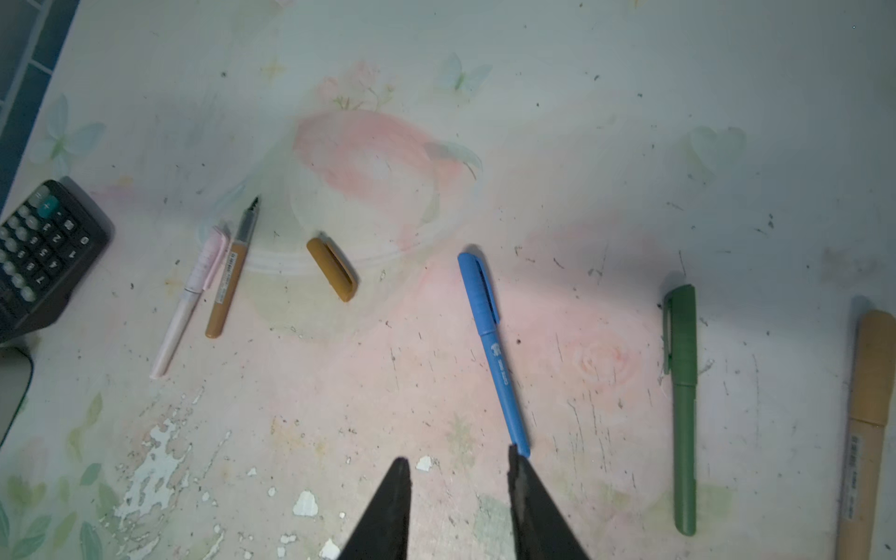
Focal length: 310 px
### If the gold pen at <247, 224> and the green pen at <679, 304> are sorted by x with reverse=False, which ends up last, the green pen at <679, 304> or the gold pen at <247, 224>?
the green pen

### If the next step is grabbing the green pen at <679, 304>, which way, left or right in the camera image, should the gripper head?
right

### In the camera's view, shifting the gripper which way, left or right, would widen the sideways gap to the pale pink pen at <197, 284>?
right

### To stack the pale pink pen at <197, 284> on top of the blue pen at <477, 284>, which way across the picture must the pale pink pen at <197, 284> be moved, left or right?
right

